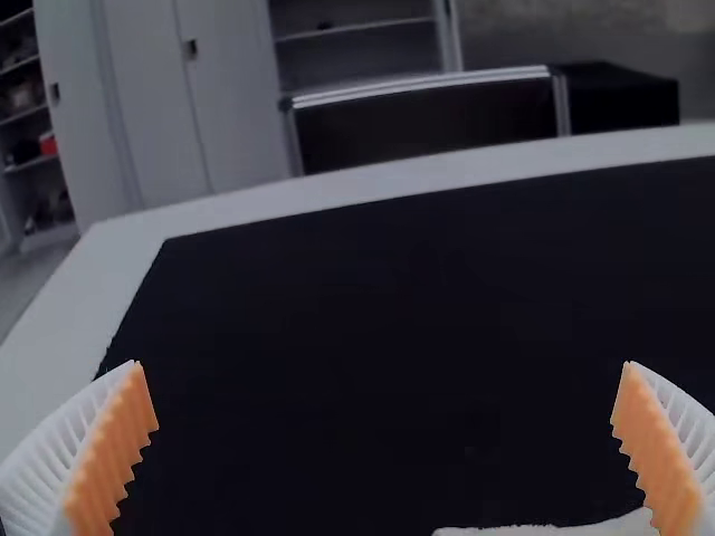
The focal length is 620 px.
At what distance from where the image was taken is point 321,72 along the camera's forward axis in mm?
3671

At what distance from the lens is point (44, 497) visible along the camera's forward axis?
3.07 inches

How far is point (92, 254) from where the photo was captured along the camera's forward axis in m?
0.906

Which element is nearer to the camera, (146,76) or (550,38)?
(146,76)

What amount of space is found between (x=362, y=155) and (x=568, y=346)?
1268mm

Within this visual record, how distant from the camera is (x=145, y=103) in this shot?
10.960ft

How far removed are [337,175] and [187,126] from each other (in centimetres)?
269.2

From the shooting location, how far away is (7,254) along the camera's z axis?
3.545m

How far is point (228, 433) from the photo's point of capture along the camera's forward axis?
0.437 meters

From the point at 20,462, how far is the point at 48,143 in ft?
13.333

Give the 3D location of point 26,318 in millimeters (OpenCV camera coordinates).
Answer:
(-499, 55, 703)

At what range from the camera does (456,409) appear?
433 millimetres

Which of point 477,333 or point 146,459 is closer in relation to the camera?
point 146,459

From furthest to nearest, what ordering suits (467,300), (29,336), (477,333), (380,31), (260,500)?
1. (380,31)
2. (29,336)
3. (467,300)
4. (477,333)
5. (260,500)

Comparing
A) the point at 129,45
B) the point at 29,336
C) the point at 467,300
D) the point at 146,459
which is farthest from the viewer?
the point at 129,45

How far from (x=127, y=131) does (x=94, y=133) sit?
0.878ft

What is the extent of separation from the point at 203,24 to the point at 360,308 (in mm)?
3153

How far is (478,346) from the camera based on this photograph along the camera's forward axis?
505 millimetres

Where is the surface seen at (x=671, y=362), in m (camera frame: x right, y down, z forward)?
(0.224, 0.066, 0.439)

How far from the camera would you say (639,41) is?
389.5 cm

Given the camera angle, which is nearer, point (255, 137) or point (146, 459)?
point (146, 459)

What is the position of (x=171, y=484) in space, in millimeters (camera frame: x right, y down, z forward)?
(-154, 145, 388)

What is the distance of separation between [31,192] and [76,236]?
66.5cm
